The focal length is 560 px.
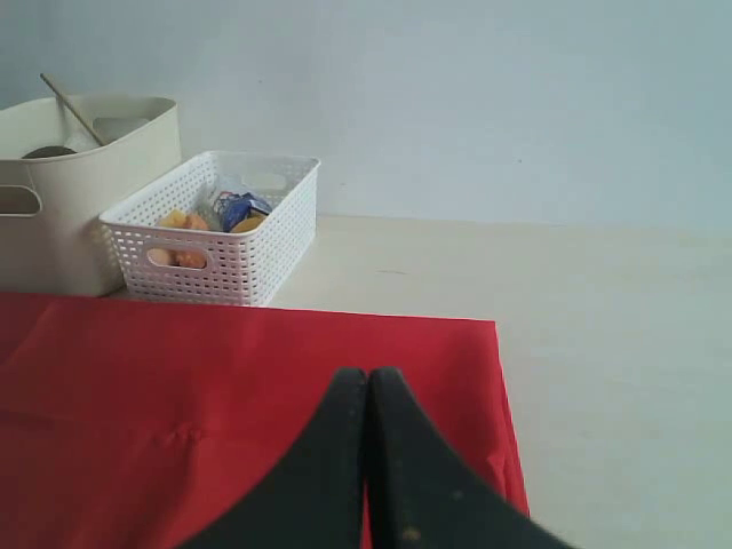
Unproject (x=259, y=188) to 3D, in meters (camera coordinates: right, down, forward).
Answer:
(-0.126, -0.077, 0.676)

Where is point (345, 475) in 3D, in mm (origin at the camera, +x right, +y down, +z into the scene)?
(-2, 30, 77)

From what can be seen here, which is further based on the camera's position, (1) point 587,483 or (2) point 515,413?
(2) point 515,413

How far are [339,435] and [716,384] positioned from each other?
44.5cm

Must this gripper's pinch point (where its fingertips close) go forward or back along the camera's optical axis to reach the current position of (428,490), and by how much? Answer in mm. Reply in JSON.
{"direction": "back", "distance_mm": 47}

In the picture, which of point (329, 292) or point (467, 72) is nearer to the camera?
point (329, 292)

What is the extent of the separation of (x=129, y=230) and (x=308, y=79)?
0.898 feet

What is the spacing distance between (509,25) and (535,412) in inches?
15.37

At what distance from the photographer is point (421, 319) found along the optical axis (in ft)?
1.597

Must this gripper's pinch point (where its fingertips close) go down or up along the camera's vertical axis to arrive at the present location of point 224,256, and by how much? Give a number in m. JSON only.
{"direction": "up", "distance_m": 0.030}

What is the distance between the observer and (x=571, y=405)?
1.352ft

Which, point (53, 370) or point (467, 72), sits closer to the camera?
point (53, 370)

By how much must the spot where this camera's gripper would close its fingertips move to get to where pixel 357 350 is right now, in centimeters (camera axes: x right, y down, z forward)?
(-0.7, 4.5, 32.7)

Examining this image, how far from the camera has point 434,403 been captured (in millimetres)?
396

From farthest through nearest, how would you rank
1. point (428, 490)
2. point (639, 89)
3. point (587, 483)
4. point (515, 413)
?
point (639, 89)
point (515, 413)
point (587, 483)
point (428, 490)

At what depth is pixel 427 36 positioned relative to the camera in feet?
1.967

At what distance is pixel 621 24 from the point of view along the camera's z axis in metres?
0.568

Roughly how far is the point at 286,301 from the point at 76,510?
251 mm

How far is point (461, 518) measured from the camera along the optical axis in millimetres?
66

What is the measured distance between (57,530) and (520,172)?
55.3 centimetres

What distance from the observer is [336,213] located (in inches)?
28.39

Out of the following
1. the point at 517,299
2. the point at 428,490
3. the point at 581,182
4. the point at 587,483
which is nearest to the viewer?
the point at 428,490

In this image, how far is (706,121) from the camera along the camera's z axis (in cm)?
60.2

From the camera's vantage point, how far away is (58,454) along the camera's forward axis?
0.358m

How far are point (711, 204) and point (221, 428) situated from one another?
0.586 metres

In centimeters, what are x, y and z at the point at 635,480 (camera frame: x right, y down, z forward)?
(16.9, 14.2, 35.4)

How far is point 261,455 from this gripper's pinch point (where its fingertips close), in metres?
0.265
